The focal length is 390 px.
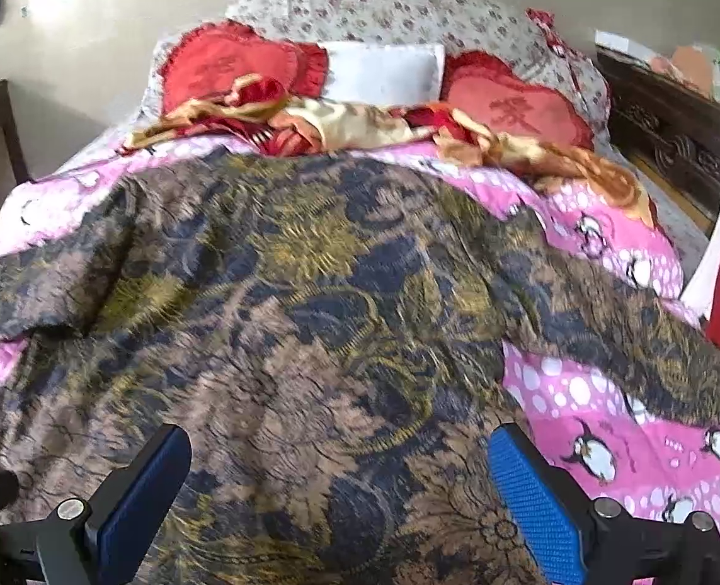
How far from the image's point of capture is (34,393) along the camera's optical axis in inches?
8.92

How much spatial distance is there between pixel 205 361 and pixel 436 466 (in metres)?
0.181

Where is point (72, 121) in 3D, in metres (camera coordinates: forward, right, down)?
(1.204, -1.211, -0.765)

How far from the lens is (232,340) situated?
0.286 metres

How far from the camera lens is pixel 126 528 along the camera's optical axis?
0.197ft

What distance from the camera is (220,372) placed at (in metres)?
0.262

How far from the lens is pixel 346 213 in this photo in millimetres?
358

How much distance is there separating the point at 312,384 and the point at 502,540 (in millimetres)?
162

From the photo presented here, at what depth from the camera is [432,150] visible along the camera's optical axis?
1.628ft

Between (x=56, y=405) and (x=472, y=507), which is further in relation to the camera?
(x=56, y=405)

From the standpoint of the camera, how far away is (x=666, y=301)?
0.454 meters

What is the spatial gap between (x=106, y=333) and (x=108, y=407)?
0.081 m

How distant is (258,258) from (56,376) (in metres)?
0.213

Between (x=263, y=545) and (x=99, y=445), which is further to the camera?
(x=99, y=445)

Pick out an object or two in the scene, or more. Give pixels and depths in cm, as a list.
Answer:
- crumpled red-and-gold satin cloth (371, 130): 49.6 cm

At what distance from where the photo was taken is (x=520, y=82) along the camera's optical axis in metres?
0.859

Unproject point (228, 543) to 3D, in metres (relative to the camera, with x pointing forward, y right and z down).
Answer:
(0.172, -0.072, 0.138)

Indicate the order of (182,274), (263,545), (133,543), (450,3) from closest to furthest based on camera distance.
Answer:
(133,543) → (263,545) → (182,274) → (450,3)
